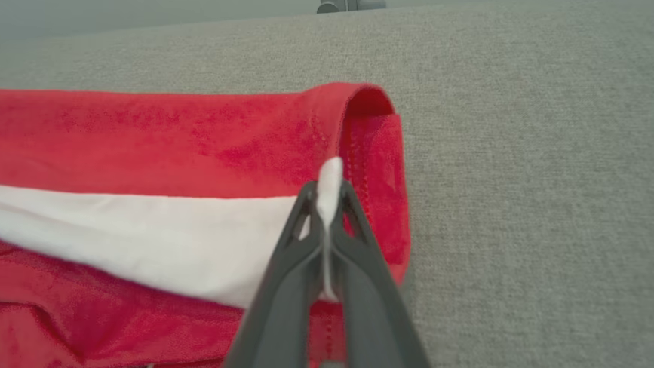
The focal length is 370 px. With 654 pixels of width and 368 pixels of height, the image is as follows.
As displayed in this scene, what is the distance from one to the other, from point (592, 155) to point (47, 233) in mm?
208

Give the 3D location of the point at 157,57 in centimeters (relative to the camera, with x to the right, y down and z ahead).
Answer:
(-12.1, -9.0, 25.5)

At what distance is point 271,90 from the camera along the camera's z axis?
0.679ft

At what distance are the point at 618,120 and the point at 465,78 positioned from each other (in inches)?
2.74

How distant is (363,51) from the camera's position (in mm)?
226

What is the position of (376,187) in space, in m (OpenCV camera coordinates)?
(0.018, 0.001, 0.134)

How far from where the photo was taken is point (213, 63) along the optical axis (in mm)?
237

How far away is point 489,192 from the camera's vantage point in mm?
149

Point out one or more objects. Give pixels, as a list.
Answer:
- leg hem (328,188)

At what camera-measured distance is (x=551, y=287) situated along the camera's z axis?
0.408 feet

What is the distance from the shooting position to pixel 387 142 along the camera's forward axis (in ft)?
0.452

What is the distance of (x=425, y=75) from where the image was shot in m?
0.201

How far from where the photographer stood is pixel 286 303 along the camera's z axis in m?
0.067

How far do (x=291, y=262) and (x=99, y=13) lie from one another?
2.350 feet

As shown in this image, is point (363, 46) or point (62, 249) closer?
point (62, 249)

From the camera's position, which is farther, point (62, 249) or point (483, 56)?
point (483, 56)

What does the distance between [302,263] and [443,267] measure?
0.074m

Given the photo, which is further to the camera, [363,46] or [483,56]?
[363,46]
